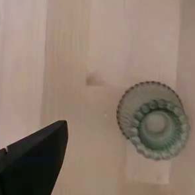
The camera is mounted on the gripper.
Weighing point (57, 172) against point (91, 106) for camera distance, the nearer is point (57, 172).
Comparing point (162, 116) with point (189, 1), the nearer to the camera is point (162, 116).
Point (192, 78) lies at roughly 21.2 centimeters from the camera.
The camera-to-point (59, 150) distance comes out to 9.9 centimeters.
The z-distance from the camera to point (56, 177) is 9.6 centimeters.
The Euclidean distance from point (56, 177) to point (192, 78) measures 17.3 centimeters.
